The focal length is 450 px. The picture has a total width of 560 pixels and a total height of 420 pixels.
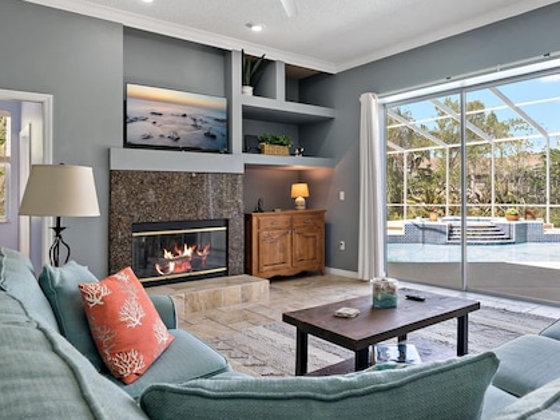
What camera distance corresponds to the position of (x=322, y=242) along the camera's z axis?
6.30 meters

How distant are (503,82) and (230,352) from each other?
3.76 m

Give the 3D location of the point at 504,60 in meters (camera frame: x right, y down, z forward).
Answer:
(2.23, -1.48, 4.15)

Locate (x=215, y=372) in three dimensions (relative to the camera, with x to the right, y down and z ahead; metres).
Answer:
(-0.25, 0.66, 1.93)

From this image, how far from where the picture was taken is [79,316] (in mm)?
1938

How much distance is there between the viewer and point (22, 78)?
13.8ft

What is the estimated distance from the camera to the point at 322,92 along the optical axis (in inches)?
255

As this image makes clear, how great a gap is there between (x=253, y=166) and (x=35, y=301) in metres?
4.81

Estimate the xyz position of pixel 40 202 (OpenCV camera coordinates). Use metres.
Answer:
(-1.34, -0.05, 2.74)

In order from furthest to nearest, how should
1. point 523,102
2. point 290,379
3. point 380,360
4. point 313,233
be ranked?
1. point 313,233
2. point 523,102
3. point 380,360
4. point 290,379

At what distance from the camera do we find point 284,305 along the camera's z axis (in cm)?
466

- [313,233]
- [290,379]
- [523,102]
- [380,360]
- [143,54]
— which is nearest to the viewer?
[290,379]

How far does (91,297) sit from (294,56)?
4674mm

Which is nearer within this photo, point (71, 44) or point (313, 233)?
point (71, 44)

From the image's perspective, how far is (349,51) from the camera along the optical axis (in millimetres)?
5573

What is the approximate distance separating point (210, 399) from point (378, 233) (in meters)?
5.09

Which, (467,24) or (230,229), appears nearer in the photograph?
(467,24)

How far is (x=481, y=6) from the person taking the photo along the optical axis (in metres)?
4.00

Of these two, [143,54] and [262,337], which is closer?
[262,337]

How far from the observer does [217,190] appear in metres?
5.31

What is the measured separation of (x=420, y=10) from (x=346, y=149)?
7.36ft

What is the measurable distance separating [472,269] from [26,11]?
199 inches

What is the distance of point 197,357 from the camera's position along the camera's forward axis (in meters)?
1.97
